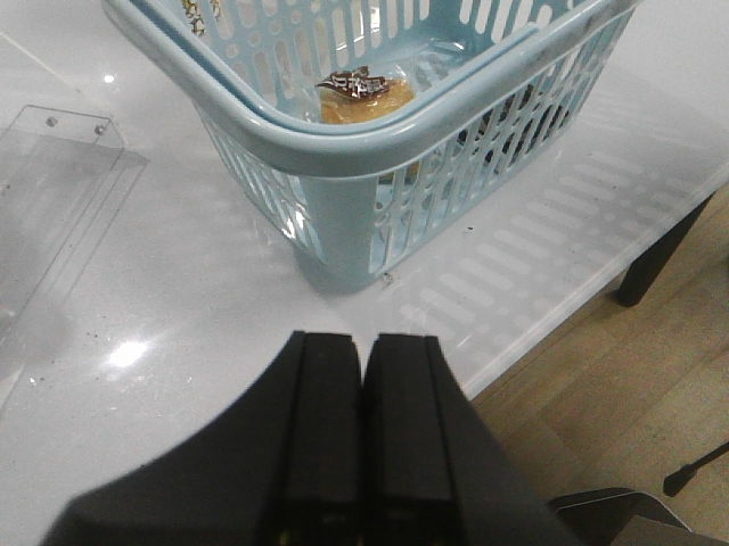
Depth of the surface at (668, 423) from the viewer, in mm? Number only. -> 1120
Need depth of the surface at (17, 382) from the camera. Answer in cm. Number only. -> 37.1
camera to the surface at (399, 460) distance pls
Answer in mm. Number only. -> 75
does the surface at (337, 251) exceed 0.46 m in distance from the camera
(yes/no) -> no
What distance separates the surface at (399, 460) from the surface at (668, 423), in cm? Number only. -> 124.6
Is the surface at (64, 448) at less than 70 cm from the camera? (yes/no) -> yes
